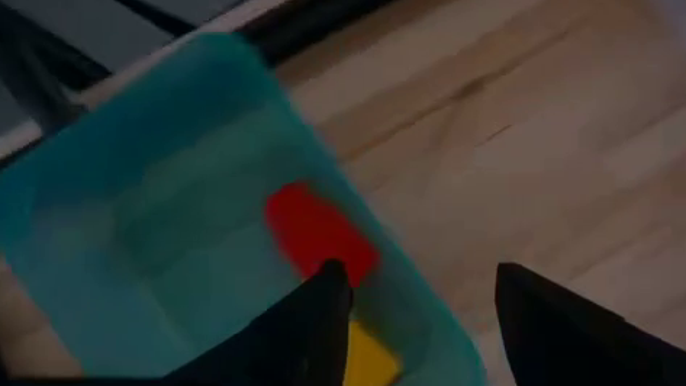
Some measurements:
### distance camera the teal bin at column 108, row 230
24.4 centimeters.

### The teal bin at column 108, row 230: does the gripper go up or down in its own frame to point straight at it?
Down.

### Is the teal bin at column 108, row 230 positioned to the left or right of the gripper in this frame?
Left.

